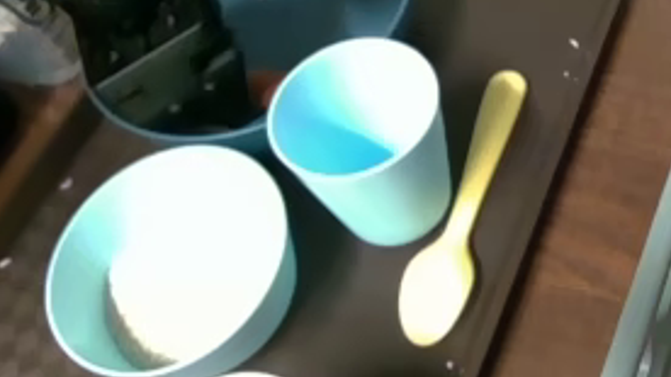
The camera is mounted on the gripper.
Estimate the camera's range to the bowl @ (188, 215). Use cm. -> 41.2cm
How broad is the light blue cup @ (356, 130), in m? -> 0.097m
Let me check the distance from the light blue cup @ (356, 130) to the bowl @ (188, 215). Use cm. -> 10.3cm
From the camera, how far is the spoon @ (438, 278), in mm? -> 378mm
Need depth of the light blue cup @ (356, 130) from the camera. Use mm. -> 389mm
